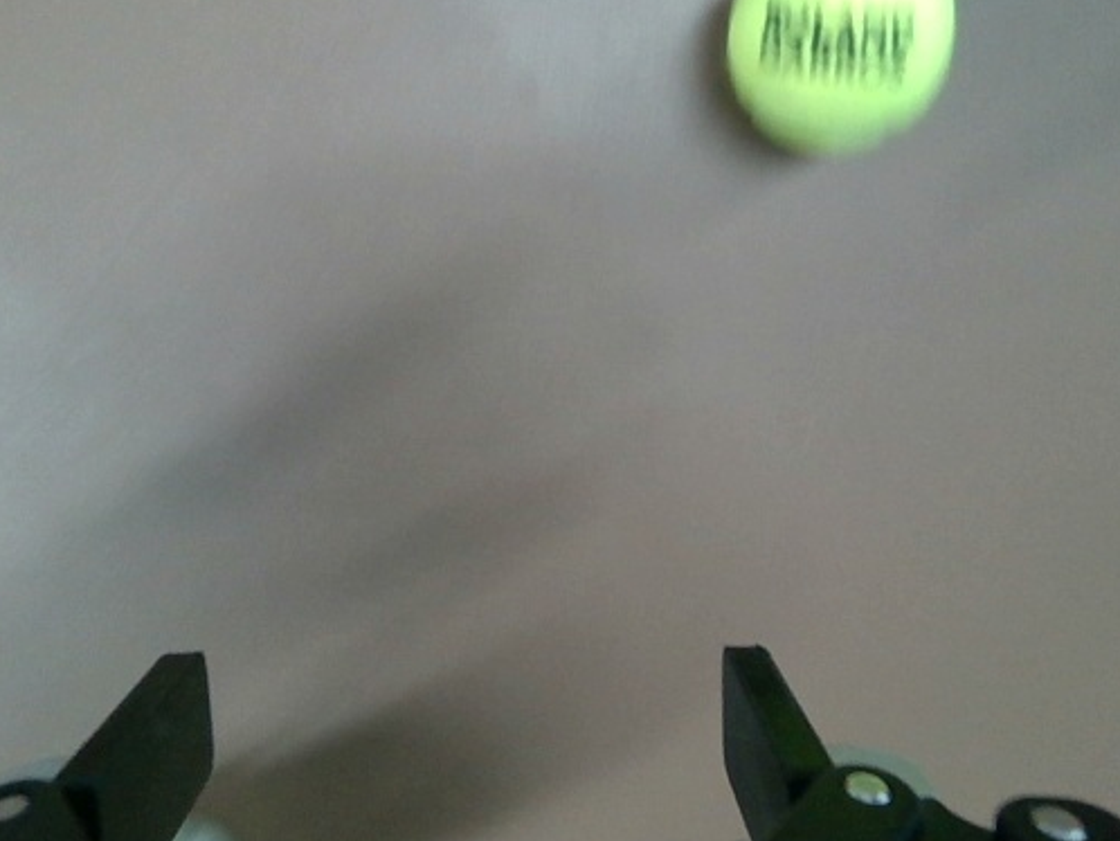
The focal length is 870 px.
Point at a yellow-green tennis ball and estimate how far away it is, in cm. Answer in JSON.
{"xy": [842, 19], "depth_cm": 24.8}
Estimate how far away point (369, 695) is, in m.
0.36
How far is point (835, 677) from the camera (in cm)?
36.8
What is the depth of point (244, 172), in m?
0.31
